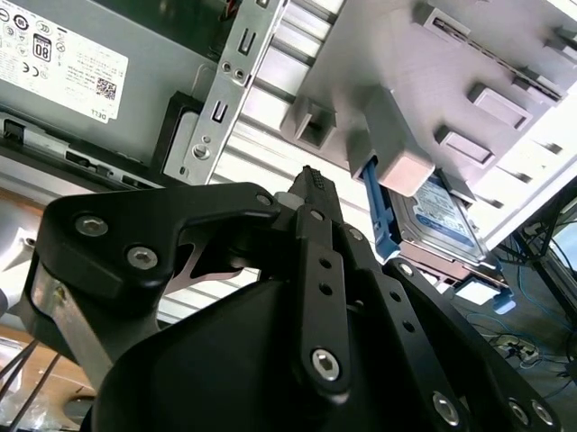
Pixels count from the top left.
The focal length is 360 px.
What's the camera's distance to point (41, 39)? Tell me briefly.
=> Around 17.8 cm.
How far away does point (457, 49) sit from the point where this was shot? Tell me briefly.
=> Around 30.7 cm.
Would you say point (281, 107) or point (324, 231) is farther from the camera? Tell me briefly.
=> Point (281, 107), I'd say.
Camera-to-point (328, 337) range? Tell me briefly.
=> 6.9 cm or so.
Distance of point (77, 327) from camera < 10 cm? Reply YES or NO.
=> YES.
depth of point (402, 60)
Tell me briefly.
=> It's about 31.6 cm away.
Using depth, how far is point (457, 49) from point (402, 60)? Tell me briefly.
=> My estimate is 4.7 cm.
